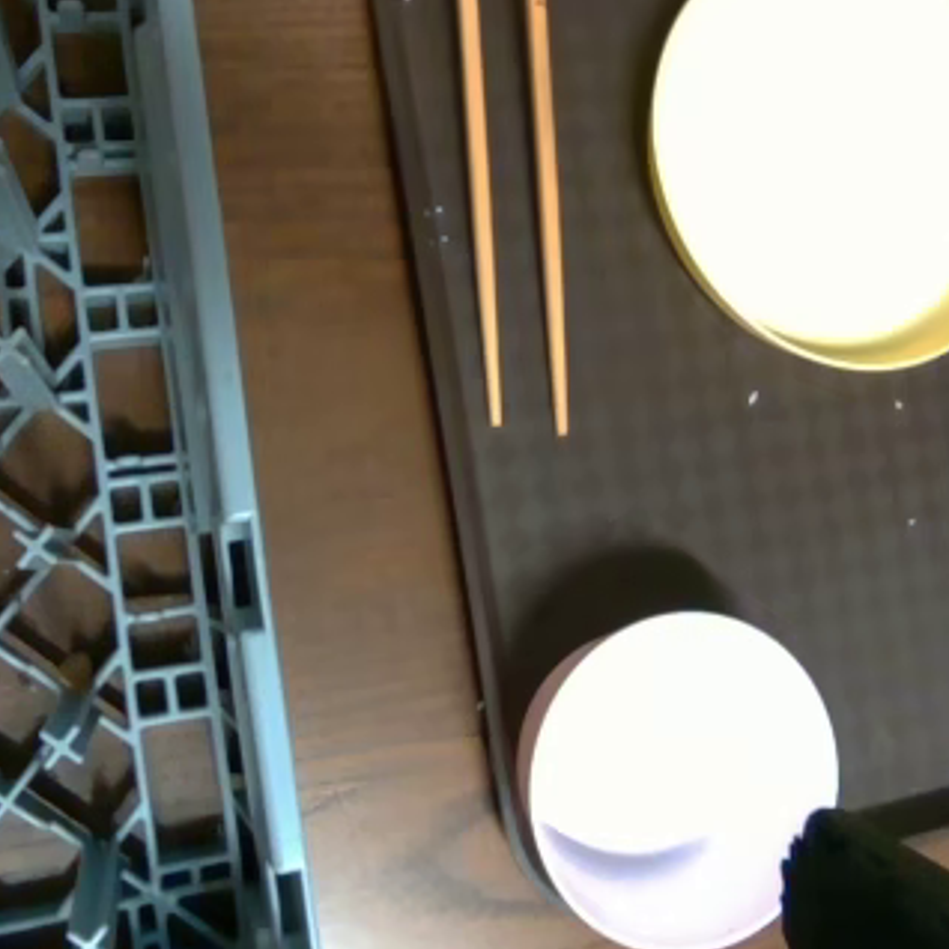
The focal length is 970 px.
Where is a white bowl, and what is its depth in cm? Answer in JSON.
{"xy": [675, 738], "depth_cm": 38.2}
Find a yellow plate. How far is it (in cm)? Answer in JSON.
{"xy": [840, 117], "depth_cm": 41.8}
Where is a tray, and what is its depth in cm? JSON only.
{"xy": [854, 508], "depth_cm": 41.4}
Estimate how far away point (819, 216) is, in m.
0.41
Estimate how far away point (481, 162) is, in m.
0.38
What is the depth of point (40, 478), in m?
0.34
